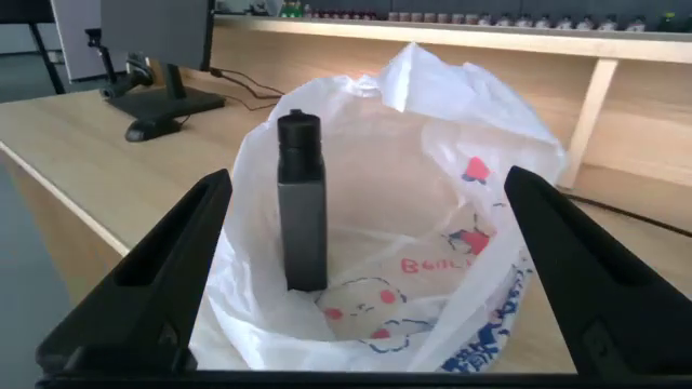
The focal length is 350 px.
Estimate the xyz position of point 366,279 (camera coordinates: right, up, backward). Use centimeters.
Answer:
(1.8, -7.3, -30.1)

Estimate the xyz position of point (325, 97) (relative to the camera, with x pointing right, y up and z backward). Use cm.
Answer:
(-1.8, 9.3, -34.1)

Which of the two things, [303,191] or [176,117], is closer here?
[303,191]

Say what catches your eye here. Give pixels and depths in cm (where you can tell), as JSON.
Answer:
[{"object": "bag", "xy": [454, 281]}, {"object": "bottle", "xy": [303, 205], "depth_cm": 23.9}]

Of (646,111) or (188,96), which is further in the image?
(188,96)

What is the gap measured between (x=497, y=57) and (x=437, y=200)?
11.01 inches

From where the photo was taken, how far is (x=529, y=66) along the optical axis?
485mm

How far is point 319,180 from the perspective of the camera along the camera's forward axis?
0.234 meters

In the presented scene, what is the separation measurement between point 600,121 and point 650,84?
66mm

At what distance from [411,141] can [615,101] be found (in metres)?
0.314

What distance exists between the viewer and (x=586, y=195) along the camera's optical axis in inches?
17.05

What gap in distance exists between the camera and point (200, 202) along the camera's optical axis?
0.328 ft

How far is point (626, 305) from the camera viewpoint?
0.235 ft

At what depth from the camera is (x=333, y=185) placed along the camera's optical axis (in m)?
0.381

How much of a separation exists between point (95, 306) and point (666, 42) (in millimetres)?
516

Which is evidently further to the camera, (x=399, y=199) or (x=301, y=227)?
(x=399, y=199)

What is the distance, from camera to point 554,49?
0.418m

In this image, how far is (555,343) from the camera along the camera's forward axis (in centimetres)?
24.1
